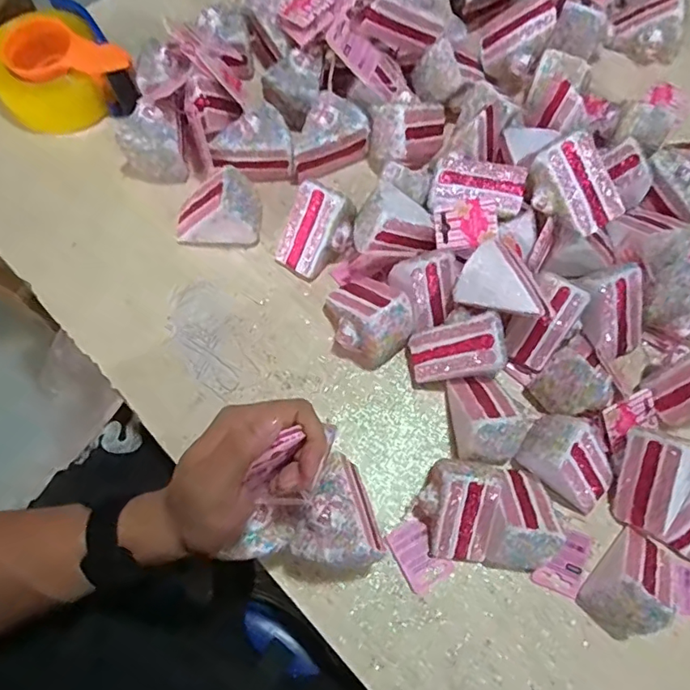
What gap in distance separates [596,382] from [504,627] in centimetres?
24.0

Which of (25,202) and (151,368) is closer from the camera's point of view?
(151,368)

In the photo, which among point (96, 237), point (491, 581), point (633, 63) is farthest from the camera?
point (633, 63)

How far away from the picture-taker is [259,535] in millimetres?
397

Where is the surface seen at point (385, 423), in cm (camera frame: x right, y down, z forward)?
(4.1, 8.2, 51.7)

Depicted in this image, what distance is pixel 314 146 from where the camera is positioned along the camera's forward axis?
1.930 ft

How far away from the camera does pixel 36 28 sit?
0.619 metres

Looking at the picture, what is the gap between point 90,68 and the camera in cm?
60.4

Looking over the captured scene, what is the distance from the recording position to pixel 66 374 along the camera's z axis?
0.892 metres

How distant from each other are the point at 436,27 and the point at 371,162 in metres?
0.148

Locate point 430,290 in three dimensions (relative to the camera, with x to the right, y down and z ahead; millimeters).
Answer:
(85, -51, 519)

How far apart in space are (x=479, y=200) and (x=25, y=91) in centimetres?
51.1

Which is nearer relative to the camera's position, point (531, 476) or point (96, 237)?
point (531, 476)

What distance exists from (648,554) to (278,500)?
13.53 inches

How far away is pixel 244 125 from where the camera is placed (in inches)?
22.67

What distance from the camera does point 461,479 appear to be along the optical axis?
42.9 cm

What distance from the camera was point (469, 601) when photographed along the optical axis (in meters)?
0.444

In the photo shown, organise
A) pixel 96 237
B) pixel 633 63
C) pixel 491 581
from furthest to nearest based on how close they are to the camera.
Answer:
pixel 633 63, pixel 96 237, pixel 491 581

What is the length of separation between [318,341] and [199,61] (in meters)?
0.301

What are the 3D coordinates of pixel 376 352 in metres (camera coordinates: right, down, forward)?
(0.032, 0.010, 0.510)

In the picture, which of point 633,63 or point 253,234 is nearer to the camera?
point 253,234

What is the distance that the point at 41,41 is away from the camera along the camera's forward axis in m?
0.622

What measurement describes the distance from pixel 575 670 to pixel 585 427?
222 mm
